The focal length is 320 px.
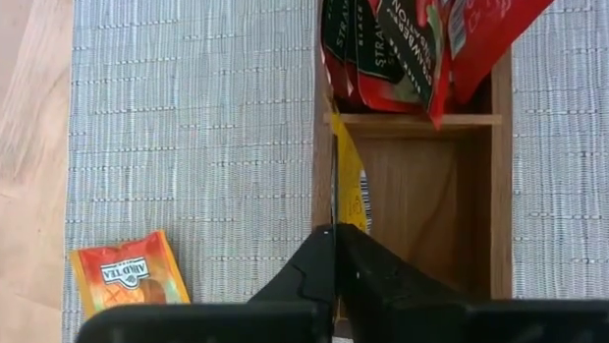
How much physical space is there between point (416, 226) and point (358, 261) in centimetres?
10.3

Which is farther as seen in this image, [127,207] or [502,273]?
[127,207]

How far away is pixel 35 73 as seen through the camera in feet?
0.671

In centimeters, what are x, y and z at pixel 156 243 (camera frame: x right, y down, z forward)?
(-8.3, 4.1, 17.8)

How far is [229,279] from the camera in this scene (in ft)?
0.598

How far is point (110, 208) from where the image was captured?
0.193 metres

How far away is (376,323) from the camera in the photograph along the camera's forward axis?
66mm

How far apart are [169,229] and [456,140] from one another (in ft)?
0.554

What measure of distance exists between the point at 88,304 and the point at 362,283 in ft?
0.614

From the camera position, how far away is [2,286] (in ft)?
0.652

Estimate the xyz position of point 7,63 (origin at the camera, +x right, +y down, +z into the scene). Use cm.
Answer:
(-19.5, -7.1, 20.7)

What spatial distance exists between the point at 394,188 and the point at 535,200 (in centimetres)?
7.4

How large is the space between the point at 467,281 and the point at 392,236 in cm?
4.4

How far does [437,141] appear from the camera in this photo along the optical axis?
0.551ft

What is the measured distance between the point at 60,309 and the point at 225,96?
0.546 feet

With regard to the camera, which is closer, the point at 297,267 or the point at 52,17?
the point at 297,267

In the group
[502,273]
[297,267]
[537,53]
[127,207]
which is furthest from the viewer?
[127,207]

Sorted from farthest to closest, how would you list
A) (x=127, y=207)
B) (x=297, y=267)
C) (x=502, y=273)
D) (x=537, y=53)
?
1. (x=127, y=207)
2. (x=537, y=53)
3. (x=502, y=273)
4. (x=297, y=267)

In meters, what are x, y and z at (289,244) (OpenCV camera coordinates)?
(-0.009, 0.041, 0.180)

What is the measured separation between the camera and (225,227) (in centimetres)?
18.4

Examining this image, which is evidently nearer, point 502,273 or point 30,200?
point 502,273

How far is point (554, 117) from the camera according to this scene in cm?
16.7

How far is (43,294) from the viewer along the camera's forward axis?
0.641 feet
